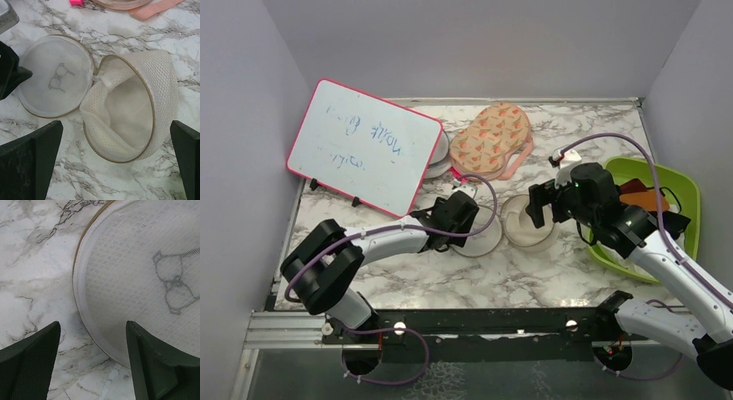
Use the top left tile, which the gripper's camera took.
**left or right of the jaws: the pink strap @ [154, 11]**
I'm going with right.

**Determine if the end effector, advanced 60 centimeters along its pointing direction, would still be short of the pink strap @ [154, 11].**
nope

